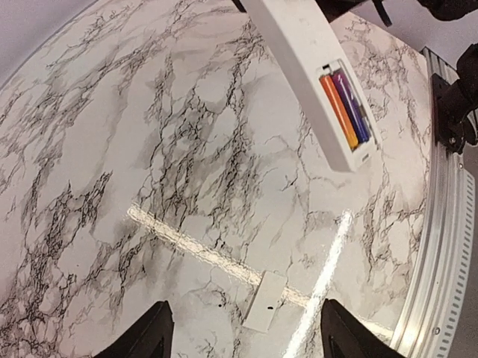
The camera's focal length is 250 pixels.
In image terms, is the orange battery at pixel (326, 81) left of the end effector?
no
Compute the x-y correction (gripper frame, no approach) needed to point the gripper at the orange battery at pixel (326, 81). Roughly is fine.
right: 2 in; up: 3 in
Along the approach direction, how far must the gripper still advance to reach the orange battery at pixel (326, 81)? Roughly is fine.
approximately 3 in
